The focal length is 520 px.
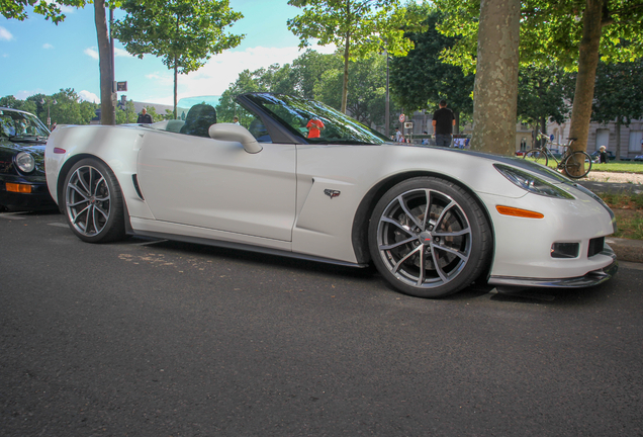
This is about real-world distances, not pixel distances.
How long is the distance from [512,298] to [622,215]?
3354 millimetres

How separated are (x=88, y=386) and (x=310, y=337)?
3.19 ft

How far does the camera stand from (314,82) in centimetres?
7400

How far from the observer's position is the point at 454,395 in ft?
6.22

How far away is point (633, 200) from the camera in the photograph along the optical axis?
655 cm

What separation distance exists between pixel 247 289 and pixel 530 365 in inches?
67.9

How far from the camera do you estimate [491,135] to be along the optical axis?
6371 mm

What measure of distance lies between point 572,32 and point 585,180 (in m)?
3.95

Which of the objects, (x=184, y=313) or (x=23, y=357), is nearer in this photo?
(x=23, y=357)

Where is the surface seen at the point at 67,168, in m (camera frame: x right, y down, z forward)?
(-2.27, -0.45, 4.63)

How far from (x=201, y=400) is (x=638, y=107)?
144 ft

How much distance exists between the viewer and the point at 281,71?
74688 millimetres

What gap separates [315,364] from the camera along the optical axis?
2.14 meters

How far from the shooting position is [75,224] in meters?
4.58

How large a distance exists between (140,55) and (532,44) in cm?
1576

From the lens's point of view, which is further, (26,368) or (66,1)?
(66,1)

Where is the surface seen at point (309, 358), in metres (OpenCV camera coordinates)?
(-0.05, 0.59, 2.20)

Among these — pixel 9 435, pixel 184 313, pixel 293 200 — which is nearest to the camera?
pixel 9 435

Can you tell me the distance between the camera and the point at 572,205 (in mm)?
2846

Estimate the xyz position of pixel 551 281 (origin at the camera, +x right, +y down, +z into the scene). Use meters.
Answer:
(1.25, 0.34, 2.81)

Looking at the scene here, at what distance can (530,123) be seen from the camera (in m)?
48.0

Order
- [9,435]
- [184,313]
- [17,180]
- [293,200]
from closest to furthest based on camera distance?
[9,435]
[184,313]
[293,200]
[17,180]

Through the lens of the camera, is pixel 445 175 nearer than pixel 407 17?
Yes
